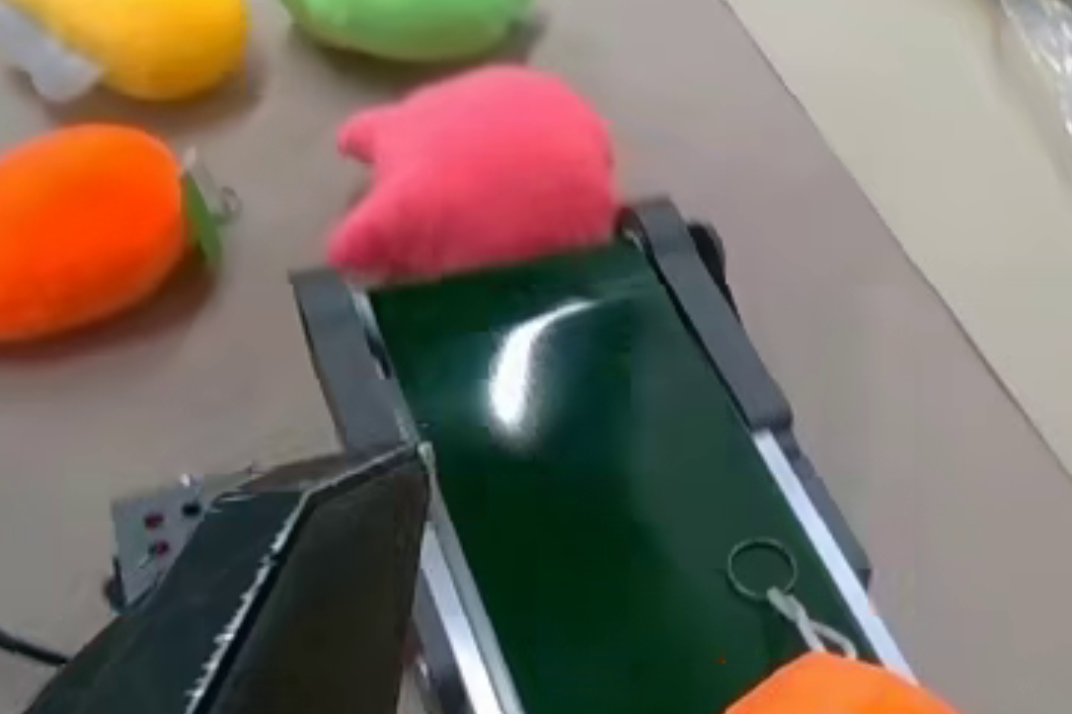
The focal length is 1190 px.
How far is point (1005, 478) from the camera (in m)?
0.39
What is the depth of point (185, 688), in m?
0.06
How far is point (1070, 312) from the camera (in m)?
0.44
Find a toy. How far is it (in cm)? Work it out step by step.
Location: (111, 4)
Endpoints: (1, 2), (241, 2)
Apparent size = 241 - 1 = 240 px
Real size ≈ 8.7 cm
Depth = focal length × real size / apparent size = 1190 × 8.7 / 240 = 43.1 cm
